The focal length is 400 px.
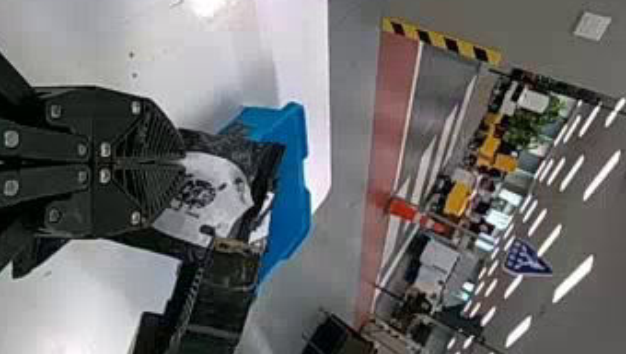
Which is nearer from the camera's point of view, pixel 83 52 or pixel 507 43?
pixel 83 52

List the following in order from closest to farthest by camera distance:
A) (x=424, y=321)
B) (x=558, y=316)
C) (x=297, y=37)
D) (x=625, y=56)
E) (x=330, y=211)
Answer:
(x=297, y=37), (x=625, y=56), (x=330, y=211), (x=558, y=316), (x=424, y=321)

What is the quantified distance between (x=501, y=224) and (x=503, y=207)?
0.387 m

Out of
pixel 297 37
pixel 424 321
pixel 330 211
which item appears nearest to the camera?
pixel 297 37

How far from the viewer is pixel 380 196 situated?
4.525 meters

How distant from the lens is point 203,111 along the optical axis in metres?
0.482

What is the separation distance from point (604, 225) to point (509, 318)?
205.5 centimetres

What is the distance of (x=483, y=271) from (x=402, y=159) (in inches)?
149.00

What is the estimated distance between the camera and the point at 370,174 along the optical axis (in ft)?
12.831

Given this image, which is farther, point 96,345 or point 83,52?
point 96,345

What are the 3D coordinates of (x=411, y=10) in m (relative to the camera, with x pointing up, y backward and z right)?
(1.039, -2.440, 0.613)

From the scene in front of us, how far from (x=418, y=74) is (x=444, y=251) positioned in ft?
13.535

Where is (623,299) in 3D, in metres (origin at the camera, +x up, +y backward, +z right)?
(-1.232, -4.039, 3.119)

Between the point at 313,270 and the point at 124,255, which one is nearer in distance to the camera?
the point at 124,255

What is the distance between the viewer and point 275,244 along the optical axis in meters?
0.704

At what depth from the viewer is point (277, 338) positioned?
3581 mm

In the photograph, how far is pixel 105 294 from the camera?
1.559ft

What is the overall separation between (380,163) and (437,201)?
4246 millimetres

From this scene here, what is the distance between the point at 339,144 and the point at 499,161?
275.77 inches

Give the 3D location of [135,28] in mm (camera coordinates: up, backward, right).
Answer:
(137, -359, -163)

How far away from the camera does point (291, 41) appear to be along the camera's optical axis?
57.1 cm

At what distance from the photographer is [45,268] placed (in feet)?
1.276

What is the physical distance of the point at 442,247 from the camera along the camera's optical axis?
7044 millimetres
